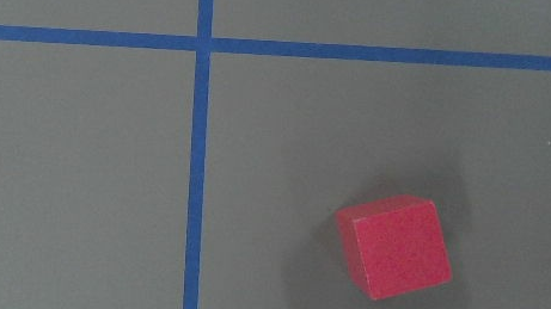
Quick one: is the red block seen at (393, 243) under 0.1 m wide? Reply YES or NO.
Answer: YES
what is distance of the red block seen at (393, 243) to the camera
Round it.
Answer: Approximately 33 cm
